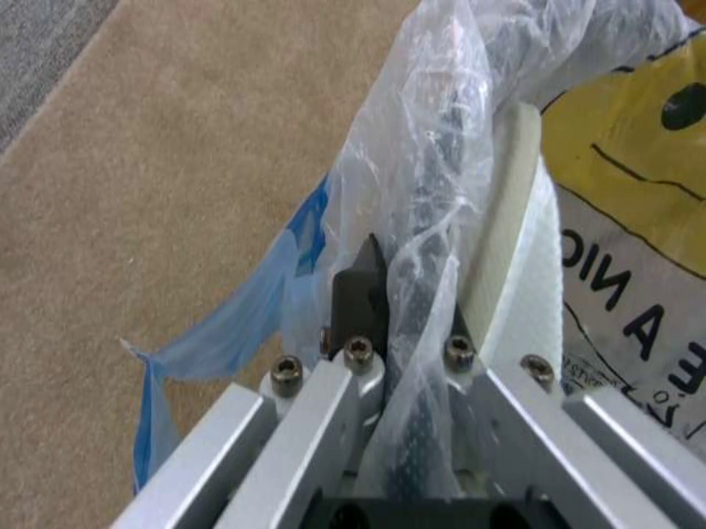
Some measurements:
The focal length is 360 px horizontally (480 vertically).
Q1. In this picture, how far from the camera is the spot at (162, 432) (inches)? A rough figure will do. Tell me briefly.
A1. Depth: 13 inches.

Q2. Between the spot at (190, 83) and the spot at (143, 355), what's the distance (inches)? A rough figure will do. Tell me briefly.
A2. ~11 inches

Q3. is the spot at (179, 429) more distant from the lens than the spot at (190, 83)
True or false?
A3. False.

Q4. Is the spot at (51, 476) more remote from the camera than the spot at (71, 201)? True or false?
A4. False.

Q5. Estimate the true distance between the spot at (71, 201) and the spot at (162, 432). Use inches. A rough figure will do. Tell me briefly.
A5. Around 9 inches.

